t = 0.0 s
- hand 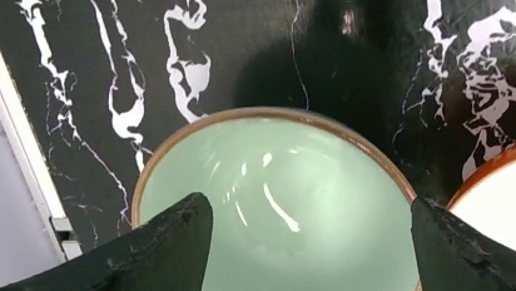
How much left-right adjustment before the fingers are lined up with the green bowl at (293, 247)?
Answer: Left by 1.0 centimeters.
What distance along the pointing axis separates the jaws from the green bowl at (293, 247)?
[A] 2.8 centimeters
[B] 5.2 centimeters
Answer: [A]
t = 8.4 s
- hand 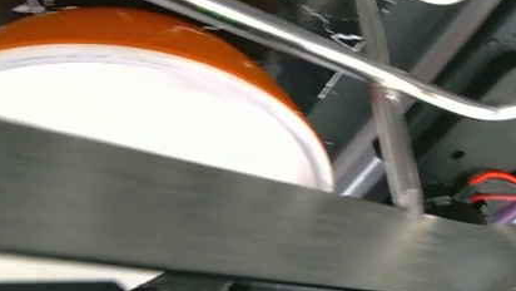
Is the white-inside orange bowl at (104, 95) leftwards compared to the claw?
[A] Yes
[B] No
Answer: [A]
